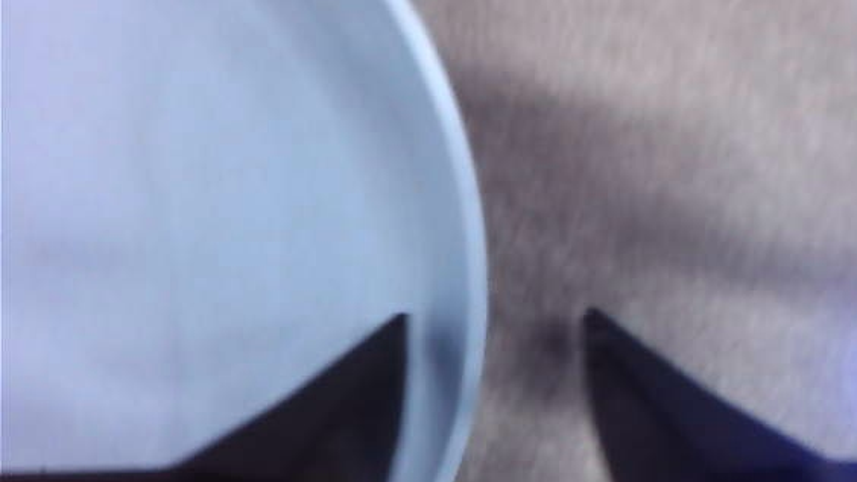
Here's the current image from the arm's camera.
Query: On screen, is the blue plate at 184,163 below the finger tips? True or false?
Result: false
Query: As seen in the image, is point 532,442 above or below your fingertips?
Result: below
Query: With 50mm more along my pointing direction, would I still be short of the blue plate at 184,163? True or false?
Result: false
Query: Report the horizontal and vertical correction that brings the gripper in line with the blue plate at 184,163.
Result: left 68mm / up 25mm
